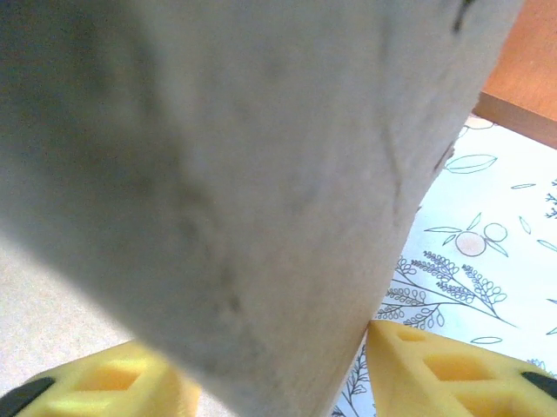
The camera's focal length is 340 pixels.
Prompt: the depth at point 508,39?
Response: 5.6 in

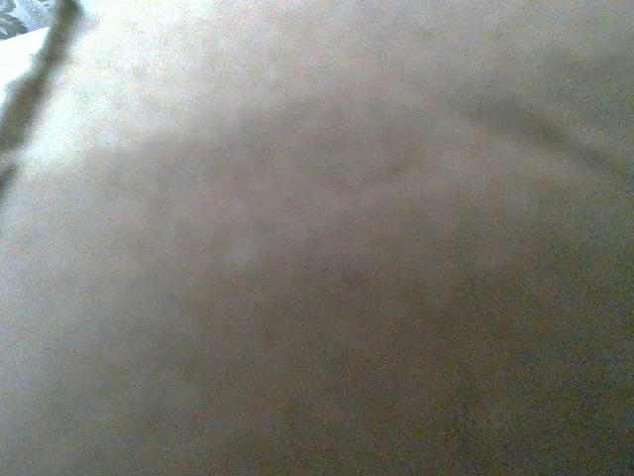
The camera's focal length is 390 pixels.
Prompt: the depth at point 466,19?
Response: 5.0 in

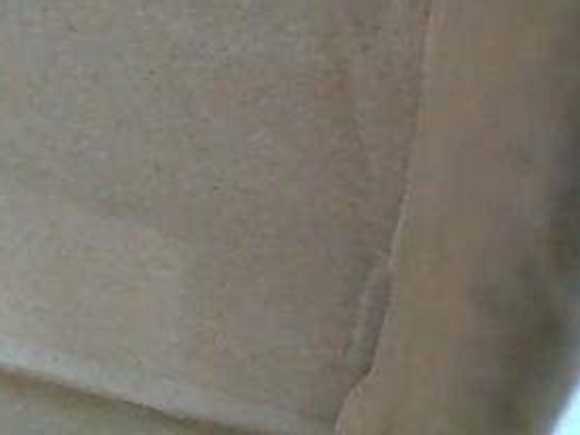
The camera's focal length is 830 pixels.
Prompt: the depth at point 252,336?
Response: 5.6 in

